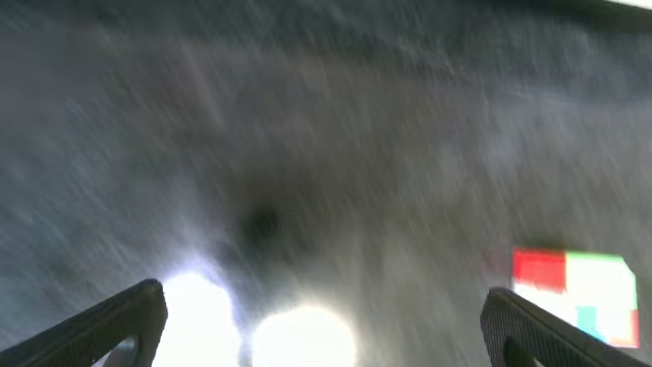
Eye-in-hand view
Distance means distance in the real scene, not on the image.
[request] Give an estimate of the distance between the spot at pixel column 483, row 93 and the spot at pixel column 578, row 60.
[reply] 0.106 m.
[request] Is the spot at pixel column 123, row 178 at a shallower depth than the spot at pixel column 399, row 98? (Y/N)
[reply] Y.
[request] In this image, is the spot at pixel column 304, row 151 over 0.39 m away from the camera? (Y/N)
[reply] N.
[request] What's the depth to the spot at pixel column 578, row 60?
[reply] 0.304 m.
